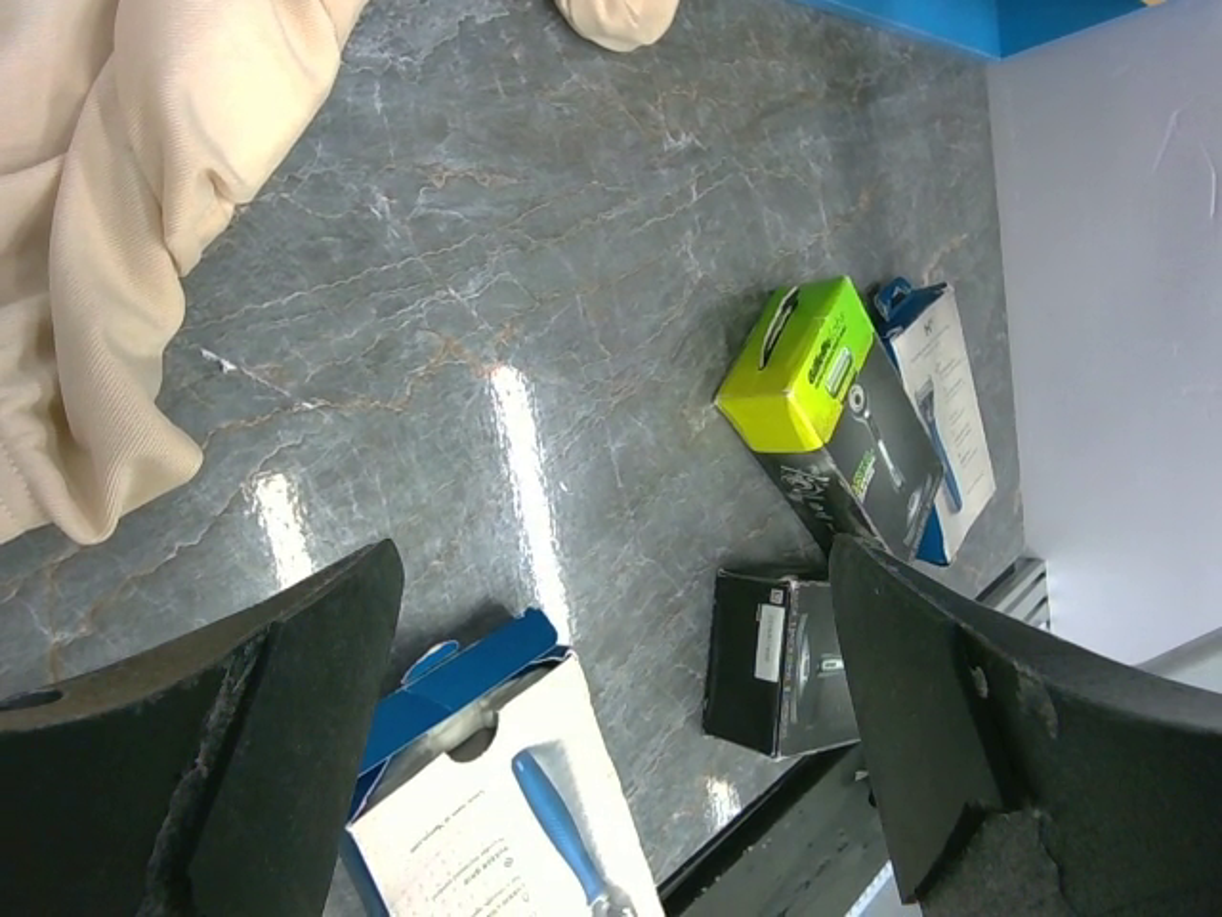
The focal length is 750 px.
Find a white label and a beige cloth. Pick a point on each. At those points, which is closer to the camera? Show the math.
White label: pixel (770, 639), depth ≈ 40.9 cm
Beige cloth: pixel (149, 113), depth ≈ 21.1 cm
Comparison: 21.1 < 40.9
Closer: beige cloth
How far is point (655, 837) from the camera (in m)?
0.41
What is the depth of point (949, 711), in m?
0.09
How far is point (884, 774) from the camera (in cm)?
11.8
